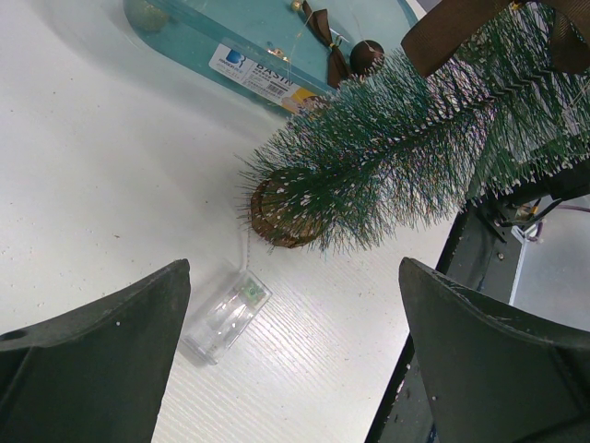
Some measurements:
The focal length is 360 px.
1. What advance is still needed to bring the fingertips level with the tree, in centimeters?
The tree: 10.2 cm.
2. lateral delta fingertips to the brown faceted ball ornament at (367, 53)
I need it in centimeters.
Approximately 9.6 cm right.
3. Measured only along the gripper's pointing direction, how far away from the fingertips is the brown faceted ball ornament at (367, 53), in centimeters?
Something like 39.8 cm.
